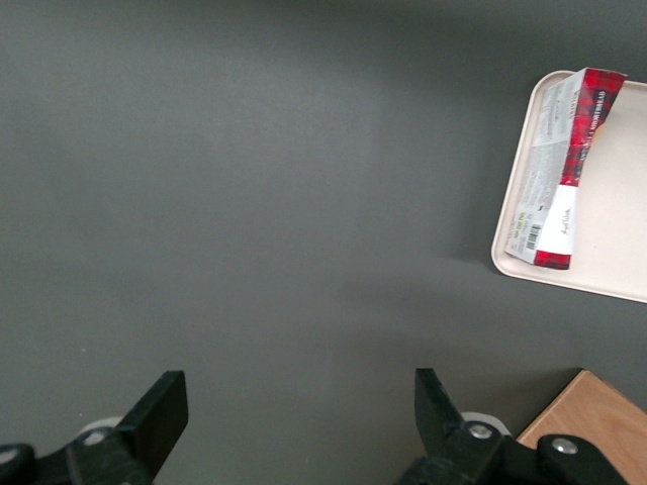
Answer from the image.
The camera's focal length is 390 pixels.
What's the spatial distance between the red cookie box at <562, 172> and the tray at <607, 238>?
Approximately 16.9 centimeters

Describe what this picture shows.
A grey surface holds a pale tray with a red plaid and white package on it at the upper right, with black gripper parts along the bottom edge and a wooden object at the lower right.

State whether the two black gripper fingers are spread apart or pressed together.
Spread apart

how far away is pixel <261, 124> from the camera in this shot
Approximately 53.0 centimeters

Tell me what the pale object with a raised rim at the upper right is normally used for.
It is a tray, normally used for holding or carrying items.

